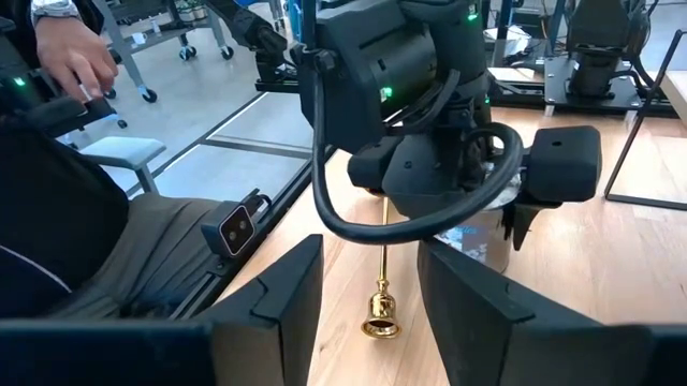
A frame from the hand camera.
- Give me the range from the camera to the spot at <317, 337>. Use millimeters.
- That's 301 millimeters.
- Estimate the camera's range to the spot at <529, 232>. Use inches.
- Roughly 14.4 inches from the viewpoint.
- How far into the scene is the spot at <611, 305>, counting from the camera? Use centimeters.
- Its depth is about 29.3 centimeters.
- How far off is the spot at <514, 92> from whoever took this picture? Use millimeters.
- Depth: 577 millimeters.
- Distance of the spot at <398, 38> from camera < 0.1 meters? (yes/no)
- No
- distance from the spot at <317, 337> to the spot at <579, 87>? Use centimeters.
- Around 54.3 centimeters.
